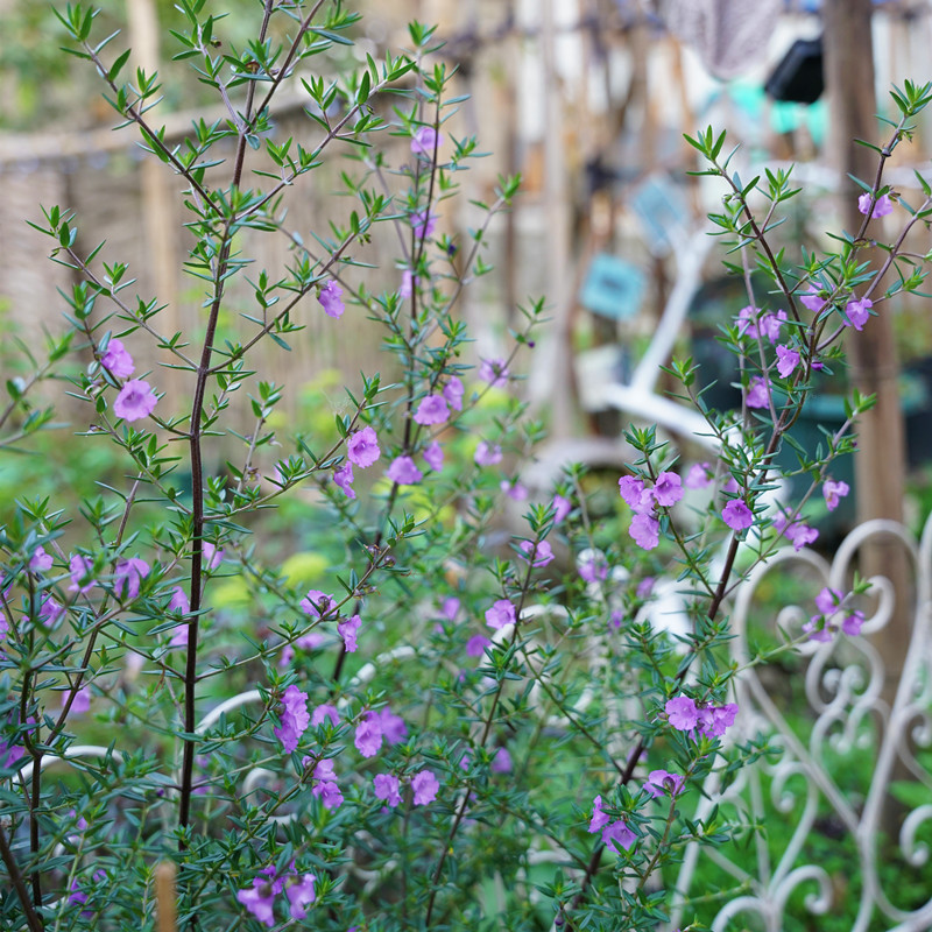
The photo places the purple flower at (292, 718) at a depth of 0.640 meters.
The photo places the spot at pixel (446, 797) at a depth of 0.700 meters.
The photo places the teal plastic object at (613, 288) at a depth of 1.987 meters.
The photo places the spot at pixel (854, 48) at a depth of 1.082 meters.
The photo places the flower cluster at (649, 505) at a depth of 0.626 meters.
